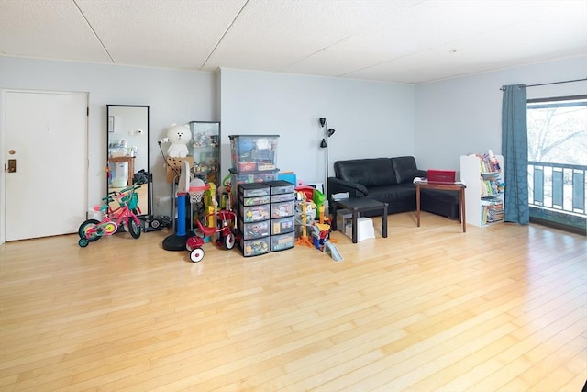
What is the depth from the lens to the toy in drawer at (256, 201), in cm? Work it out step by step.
Opposite edges: (240, 201), (269, 200)
Physical size parallel to the image plane ≈ 33.1 cm
Size in the image = √((269 − 240)² + (201 − 200)²) = 29 px
Focal length ≈ 320 px
Depth = focal length × physical size ÷ size in the image = 320 × 33.1 ÷ 29 = 365.2 cm
